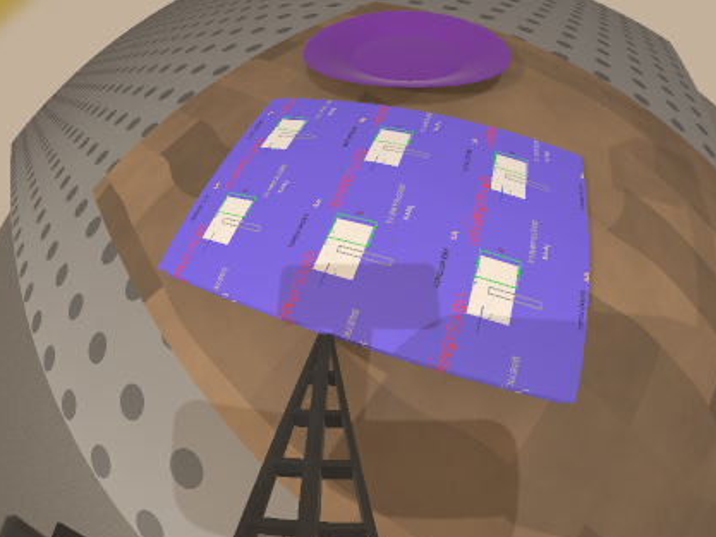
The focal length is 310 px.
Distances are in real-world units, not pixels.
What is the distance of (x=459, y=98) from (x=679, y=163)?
0.200 metres

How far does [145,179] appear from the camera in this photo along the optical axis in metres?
0.195

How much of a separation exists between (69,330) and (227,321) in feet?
0.459

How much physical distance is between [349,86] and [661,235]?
23.7 centimetres

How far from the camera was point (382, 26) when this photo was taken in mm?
237

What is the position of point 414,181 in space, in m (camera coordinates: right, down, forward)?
(0.027, -0.043, 0.146)

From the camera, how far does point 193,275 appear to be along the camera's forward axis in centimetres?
13.9

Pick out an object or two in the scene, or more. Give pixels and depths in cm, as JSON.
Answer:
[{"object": "plate", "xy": [407, 50], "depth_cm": 22.0}, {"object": "book", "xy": [402, 239], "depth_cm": 13.3}]

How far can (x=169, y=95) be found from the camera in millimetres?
258

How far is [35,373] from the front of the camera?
3.559 feet

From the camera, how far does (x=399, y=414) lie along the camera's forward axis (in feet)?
0.362

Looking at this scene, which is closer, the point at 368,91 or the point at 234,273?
the point at 234,273

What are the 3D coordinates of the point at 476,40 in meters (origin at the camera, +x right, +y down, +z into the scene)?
(0.101, -0.201, 0.209)

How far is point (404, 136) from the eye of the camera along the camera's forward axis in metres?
0.161

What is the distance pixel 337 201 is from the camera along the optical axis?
14.6cm

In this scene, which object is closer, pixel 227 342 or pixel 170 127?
pixel 227 342

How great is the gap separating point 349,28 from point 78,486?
75.85 inches

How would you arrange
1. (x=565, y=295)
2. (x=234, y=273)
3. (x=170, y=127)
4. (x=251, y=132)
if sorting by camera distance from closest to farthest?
(x=565, y=295) → (x=234, y=273) → (x=251, y=132) → (x=170, y=127)
